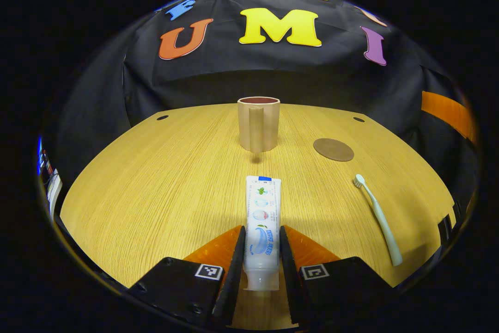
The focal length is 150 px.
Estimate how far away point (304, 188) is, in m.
0.197
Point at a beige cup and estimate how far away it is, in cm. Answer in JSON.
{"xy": [258, 109], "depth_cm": 19.2}
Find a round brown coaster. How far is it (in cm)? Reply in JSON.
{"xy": [332, 148], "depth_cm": 28.3}
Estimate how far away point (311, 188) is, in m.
0.197
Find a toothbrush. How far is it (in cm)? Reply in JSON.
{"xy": [359, 181], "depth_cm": 19.0}
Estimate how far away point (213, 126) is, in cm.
36.4
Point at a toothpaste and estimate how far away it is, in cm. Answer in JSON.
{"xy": [263, 186], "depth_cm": 14.9}
